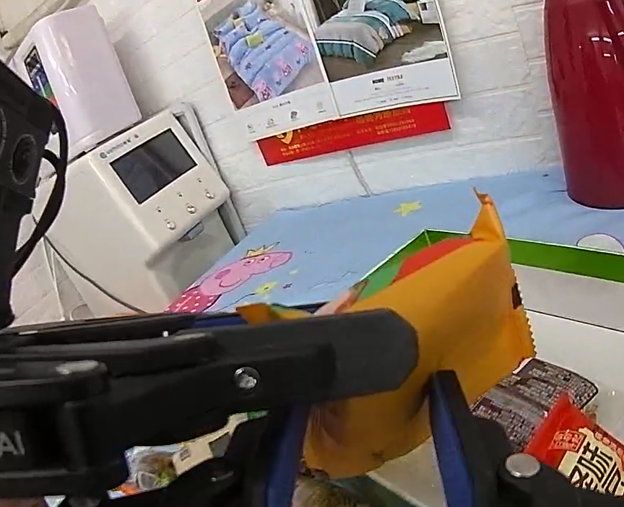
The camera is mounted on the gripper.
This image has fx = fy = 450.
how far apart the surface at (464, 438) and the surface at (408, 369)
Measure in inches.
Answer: ~0.8 in
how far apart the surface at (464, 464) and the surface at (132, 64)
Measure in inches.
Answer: ~39.0 in
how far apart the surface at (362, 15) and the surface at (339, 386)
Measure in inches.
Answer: ~23.6 in
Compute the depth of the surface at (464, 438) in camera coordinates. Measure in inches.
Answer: ~3.1 in
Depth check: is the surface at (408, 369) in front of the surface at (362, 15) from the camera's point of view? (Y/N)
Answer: Y
